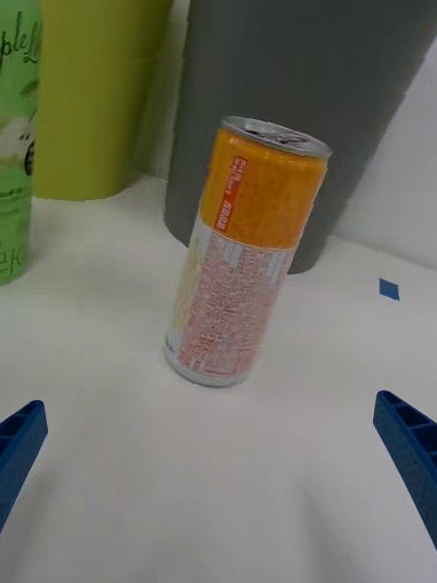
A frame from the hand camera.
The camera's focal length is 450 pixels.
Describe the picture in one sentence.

An orange and white can stands on a white surface in front of a yellow-green container and a dark gray one, with part of a green bottle at the left and blue gripper tips at the lower edges.

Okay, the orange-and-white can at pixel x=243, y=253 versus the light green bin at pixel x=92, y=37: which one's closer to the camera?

the orange-and-white can

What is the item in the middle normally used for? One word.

Drinking

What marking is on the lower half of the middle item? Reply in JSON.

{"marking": "small red printed text"}

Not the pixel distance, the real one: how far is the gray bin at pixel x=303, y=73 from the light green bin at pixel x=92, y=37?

16.7 centimetres

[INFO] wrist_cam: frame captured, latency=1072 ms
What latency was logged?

1072 ms

